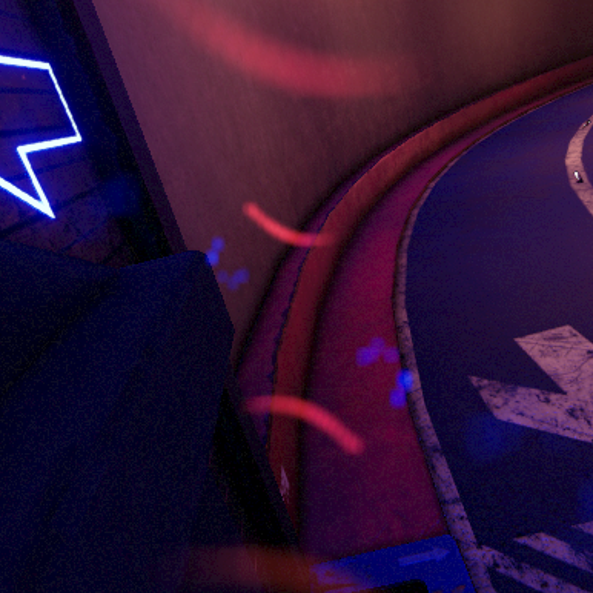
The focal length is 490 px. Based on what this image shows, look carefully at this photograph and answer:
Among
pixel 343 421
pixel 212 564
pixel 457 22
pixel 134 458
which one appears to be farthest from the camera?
pixel 457 22

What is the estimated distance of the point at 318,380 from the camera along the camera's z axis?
852 centimetres

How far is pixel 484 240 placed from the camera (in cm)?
1272

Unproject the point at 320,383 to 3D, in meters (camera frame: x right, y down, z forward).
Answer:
(0.40, 1.51, 8.41)

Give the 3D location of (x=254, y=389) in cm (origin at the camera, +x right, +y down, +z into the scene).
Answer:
(-55, 122, 632)

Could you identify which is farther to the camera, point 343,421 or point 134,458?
point 343,421

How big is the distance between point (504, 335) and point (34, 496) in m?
8.63

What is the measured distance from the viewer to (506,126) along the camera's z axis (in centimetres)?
2694

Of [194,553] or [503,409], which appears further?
[503,409]

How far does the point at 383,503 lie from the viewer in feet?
18.7

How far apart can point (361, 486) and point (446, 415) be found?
1772 mm

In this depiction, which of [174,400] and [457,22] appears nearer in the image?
[174,400]

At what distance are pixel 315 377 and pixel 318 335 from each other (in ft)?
5.16

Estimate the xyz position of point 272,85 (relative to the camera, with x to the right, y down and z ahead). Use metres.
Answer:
(-0.62, -5.35, 12.69)

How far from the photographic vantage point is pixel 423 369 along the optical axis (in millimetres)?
8193

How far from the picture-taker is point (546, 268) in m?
10.3

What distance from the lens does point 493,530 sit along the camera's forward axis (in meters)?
5.13

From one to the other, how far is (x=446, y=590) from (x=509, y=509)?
150 cm

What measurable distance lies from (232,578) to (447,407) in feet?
18.1

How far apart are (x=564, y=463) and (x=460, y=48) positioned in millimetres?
27955

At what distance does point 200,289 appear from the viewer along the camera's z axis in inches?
77.4

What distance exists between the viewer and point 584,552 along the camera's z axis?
4661mm

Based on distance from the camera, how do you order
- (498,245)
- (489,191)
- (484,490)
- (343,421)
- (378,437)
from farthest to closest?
(489,191) > (498,245) > (343,421) > (378,437) > (484,490)
